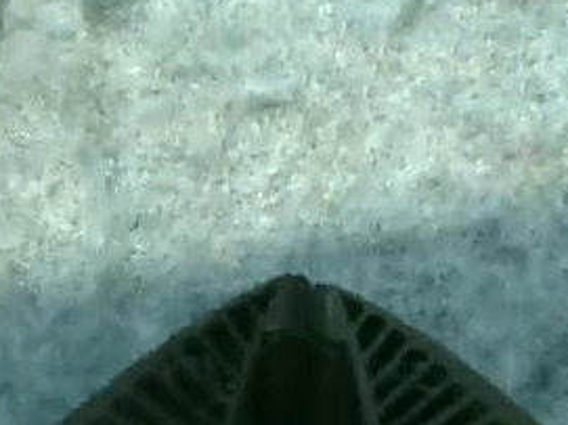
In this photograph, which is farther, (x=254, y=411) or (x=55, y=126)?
(x=55, y=126)

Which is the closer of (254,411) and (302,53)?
(254,411)

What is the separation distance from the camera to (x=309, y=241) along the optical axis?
0.153m

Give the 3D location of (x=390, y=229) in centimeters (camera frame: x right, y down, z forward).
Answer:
(1.7, 0.3, 15.2)

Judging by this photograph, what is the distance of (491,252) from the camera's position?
0.488 ft

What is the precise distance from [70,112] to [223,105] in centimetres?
2.6

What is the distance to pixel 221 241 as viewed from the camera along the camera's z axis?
0.155 m

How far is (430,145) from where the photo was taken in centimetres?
15.3

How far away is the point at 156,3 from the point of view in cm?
16.5

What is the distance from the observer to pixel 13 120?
165 mm

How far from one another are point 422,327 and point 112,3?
0.254 ft

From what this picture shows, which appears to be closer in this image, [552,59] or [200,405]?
[200,405]

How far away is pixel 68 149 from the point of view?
16.2 centimetres

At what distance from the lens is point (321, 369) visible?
4.54 inches

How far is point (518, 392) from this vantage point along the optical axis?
5.70 inches

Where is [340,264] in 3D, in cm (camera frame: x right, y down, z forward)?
(0.9, 0.8, 15.2)

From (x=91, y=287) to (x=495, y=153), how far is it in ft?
0.226

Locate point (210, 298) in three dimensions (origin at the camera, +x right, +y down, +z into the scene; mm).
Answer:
(-12, 14, 154)

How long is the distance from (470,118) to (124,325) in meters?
0.065

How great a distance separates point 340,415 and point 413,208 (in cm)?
4.8
